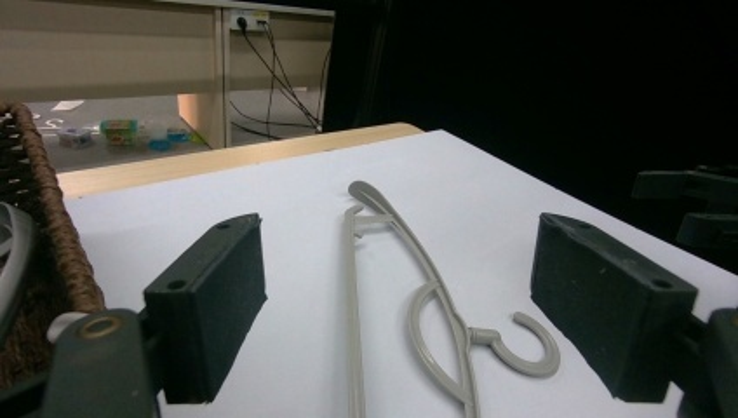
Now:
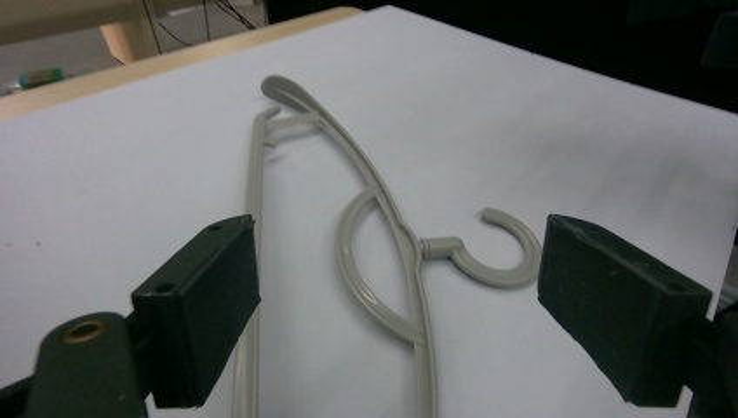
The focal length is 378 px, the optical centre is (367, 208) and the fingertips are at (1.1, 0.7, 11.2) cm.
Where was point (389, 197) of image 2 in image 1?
[446, 291]
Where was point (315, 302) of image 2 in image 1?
[392, 360]
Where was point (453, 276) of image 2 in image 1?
[492, 360]
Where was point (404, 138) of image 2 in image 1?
[455, 245]
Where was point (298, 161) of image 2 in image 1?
[375, 250]
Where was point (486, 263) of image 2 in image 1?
[517, 354]
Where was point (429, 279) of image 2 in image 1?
[474, 359]
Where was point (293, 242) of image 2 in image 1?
[375, 314]
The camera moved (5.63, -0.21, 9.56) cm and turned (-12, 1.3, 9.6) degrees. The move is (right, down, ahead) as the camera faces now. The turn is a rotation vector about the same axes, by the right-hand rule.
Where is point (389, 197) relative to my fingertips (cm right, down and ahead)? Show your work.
Same point in image 1: (446, 291)
Lens distortion: small
With the camera's turn undone = (446, 291) rotated by (12, -1.3, -9.6) degrees = (442, 198)
Shift in x = 442 - 389 = 53 px
Pixels from centre = 442 - 367 = 75 px
Depth = (focal length × move right - pixels from centre × move ahead) / shift = (378 × 5.63 - 75 × 9.56) / 53 = (2128.14 - 717) / 53 = 1411.14 / 53 = 26.6 cm
Right of the camera = (x - centre x) × depth / focal length = (389 - 367) × 26.6 / 378 = 1.5 cm
Down from the camera = (y - centre y) × depth / focal length = (197 - 208) × 26.6 / 378 = -0.8 cm
From the fingertips = (right, down, depth) - fingertips = (1.5, -0.8, 26.6) - (1.1, 0.7, 11.2) = (0.4, -1.5, 15.4) cm
Between the fingers? no
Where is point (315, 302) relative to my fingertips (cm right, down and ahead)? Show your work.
Same point in image 1: (392, 360)
Lens distortion: small
With the camera's turn undone = (392, 360) rotated by (12, -1.3, -9.6) degrees = (399, 269)
Shift in x = 399 - 315 = 84 px
Pixels from centre = 399 - 367 = 32 px
Depth = (focal length × move right - pixels from centre × move ahead) / shift = (378 × 5.63 - 32 × 9.56) / 84 = (2128.14 - 305.92) / 84 = 1822.22 / 84 = 21.7 cm
Right of the camera = (x - centre x) × depth / focal length = (315 - 367) × 21.7 / 378 = -3.0 cm
Down from the camera = (y - centre y) × depth / focal length = (302 - 208) × 21.7 / 378 = 5.4 cm
From the fingertips = (right, down, depth) - fingertips = (-3.0, 5.4, 21.7) - (1.1, 0.7, 11.2) = (-4.1, 4.7, 10.5) cm
Between the fingers? no
